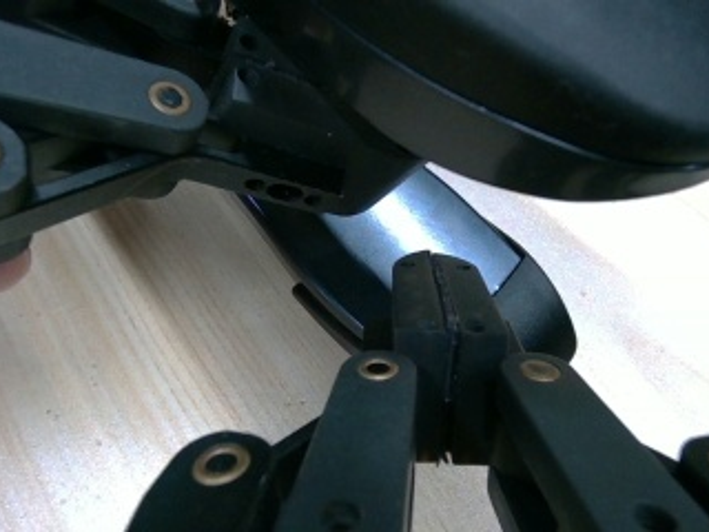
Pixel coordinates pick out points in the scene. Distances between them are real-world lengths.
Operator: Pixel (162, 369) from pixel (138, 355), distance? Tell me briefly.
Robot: 0.7 cm or so.
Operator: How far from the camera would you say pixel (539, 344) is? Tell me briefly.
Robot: The camera is 11.6 cm from pixel (539, 344).
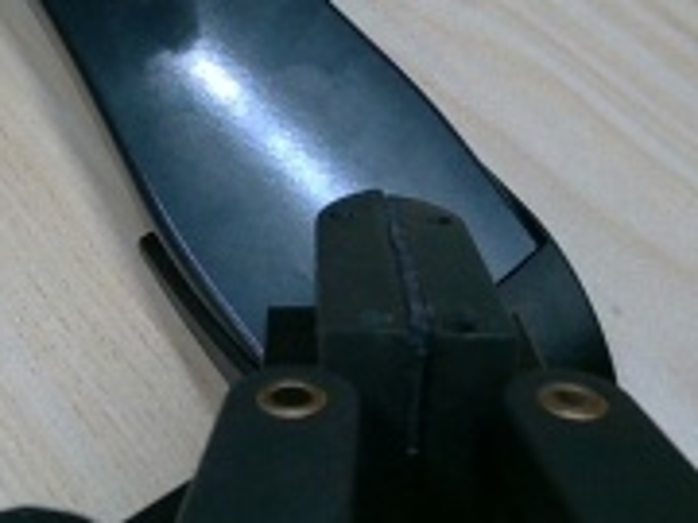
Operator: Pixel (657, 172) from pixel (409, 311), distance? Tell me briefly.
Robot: 8.4 cm or so.
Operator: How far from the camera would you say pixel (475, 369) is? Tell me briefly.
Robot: The camera is 7.7 cm from pixel (475, 369).
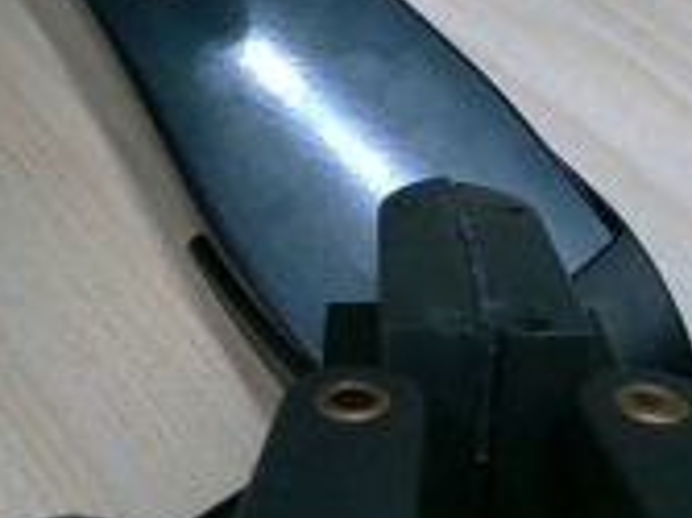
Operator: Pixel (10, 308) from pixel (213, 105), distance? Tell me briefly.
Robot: 4.1 cm or so.
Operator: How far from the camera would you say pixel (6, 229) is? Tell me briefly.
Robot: The camera is 13.6 cm from pixel (6, 229).
